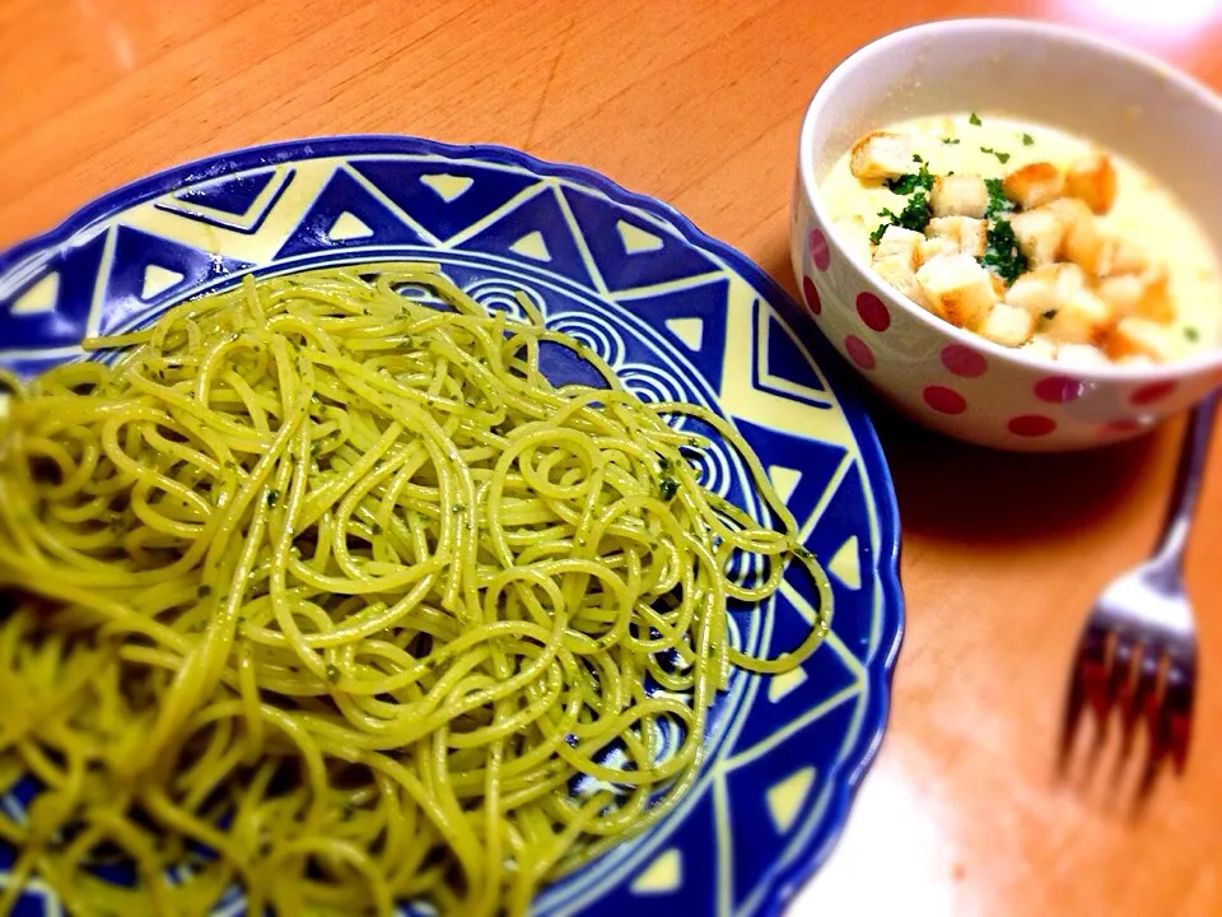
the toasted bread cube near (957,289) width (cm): 1.6
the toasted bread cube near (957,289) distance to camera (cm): 29.8
